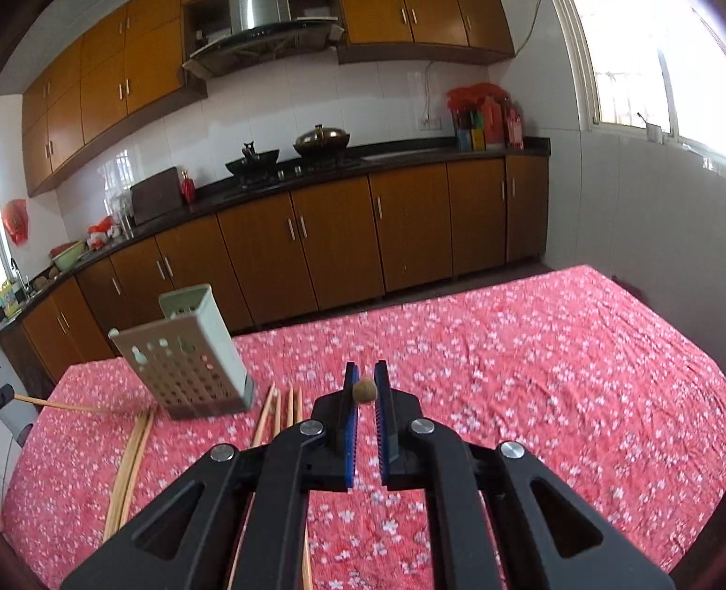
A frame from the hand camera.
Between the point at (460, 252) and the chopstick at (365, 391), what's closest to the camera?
The chopstick at (365, 391) is closer.

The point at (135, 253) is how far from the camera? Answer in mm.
The depth is 1200 millimetres.

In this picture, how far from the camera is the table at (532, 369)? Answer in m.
The depth is 0.293 metres.

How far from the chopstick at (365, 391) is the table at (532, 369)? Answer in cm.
28.5 centimetres or so.

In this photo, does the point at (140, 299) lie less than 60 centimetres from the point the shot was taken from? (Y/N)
N.

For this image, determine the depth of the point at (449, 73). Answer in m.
Somewhere near 1.563 metres.

